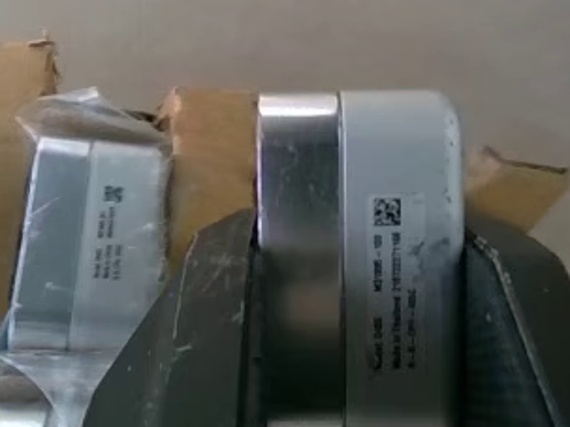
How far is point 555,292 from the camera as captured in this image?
0.232 feet

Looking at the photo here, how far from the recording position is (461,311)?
0.265 feet

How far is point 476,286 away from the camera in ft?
0.25

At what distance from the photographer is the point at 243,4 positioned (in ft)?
0.72

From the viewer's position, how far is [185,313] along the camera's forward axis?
0.230ft

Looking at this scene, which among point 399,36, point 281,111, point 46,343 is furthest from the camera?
point 399,36

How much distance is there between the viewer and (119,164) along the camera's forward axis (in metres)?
0.13

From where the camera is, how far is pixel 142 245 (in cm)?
12.5

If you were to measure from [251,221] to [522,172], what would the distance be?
0.09m

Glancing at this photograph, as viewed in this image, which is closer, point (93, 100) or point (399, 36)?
point (93, 100)

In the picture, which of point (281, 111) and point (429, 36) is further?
point (429, 36)

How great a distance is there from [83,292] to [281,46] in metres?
0.12

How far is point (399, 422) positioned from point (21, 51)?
4.24 inches

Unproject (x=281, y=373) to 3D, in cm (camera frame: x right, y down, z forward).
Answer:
(0.0, 1.7, 8.2)

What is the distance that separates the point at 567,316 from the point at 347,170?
0.086 feet

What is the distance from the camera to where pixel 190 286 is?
74mm

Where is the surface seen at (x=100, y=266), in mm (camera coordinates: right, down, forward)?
(-29, 8, 121)

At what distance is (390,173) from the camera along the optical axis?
0.260 ft

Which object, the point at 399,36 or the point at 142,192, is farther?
the point at 399,36

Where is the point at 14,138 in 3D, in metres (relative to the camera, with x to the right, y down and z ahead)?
(-0.051, -0.014, 0.141)

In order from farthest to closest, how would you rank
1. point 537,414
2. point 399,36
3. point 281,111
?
1. point 399,36
2. point 281,111
3. point 537,414
